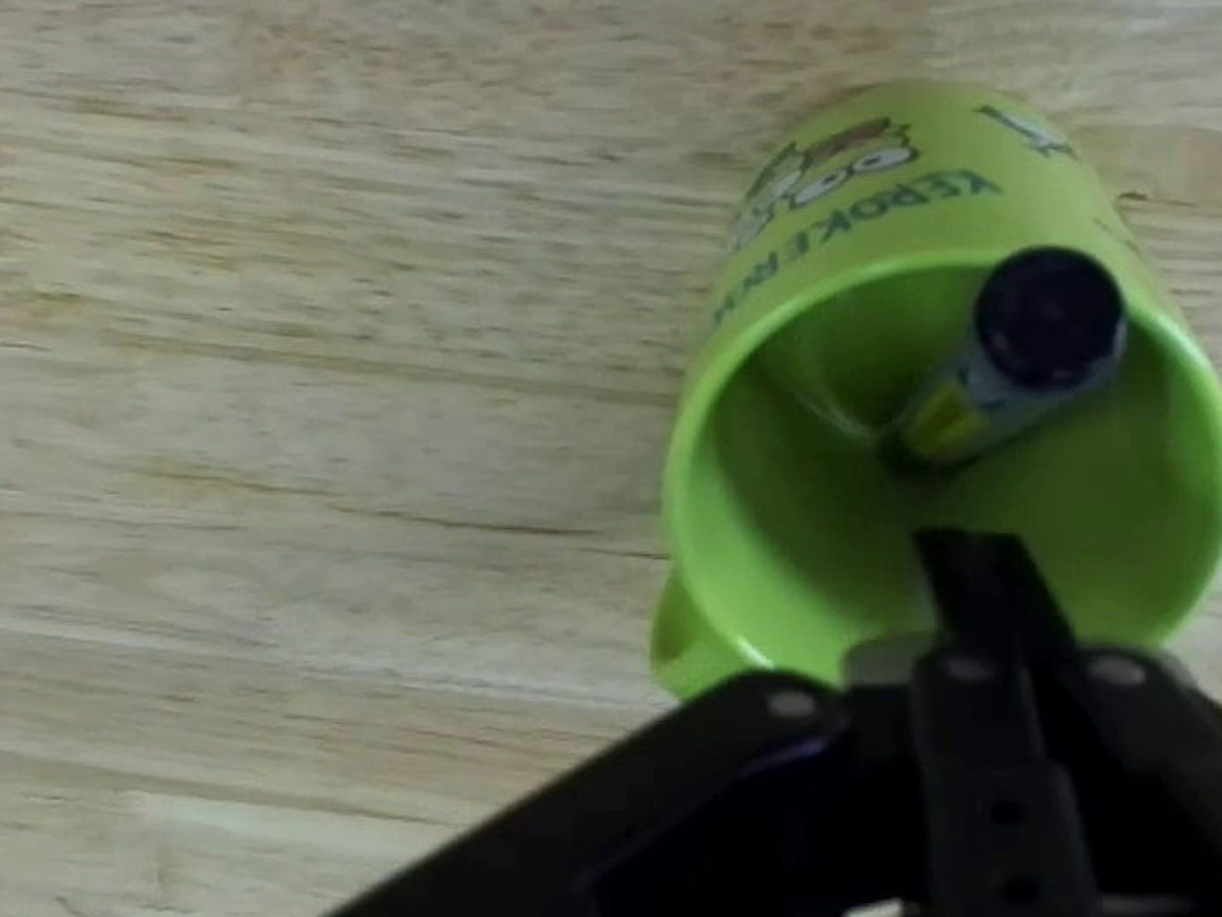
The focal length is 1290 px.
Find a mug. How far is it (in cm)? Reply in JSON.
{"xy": [931, 227], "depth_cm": 18.0}
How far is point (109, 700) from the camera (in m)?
0.354
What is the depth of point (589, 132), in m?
0.263
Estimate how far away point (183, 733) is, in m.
0.358
